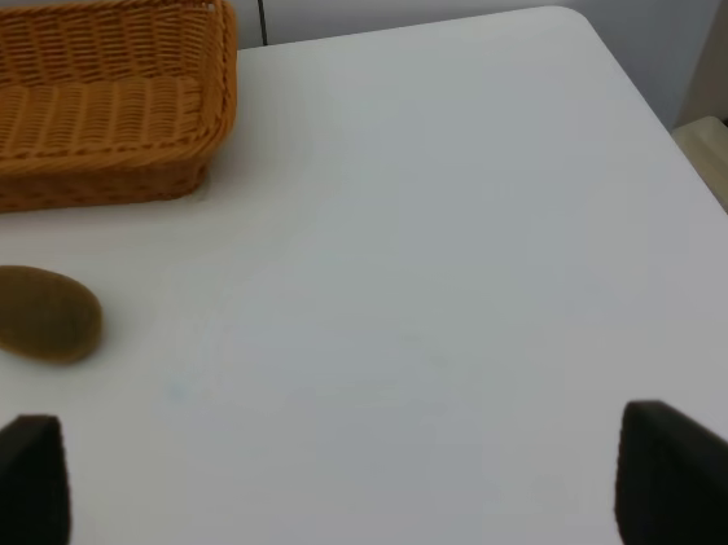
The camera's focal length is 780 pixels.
<question>From the tips of the fingers, how far forward along the approach axis is the kiwi?
[A] 76.9 centimetres
[B] 17.4 centimetres
[C] 28.6 centimetres
[D] 46.9 centimetres</question>
<answer>[C]</answer>
<question>right shift needed to reach the kiwi?
[A] Yes
[B] No</question>
<answer>[B]</answer>
